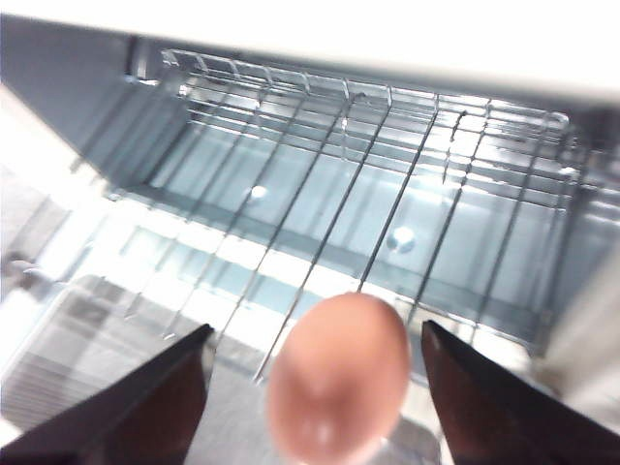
[INFO] fingertip move to the egg near (339, 377) (L/R, U/D, F/B) (millimetres; positive means left and down and forward): [-6, 18, 4]
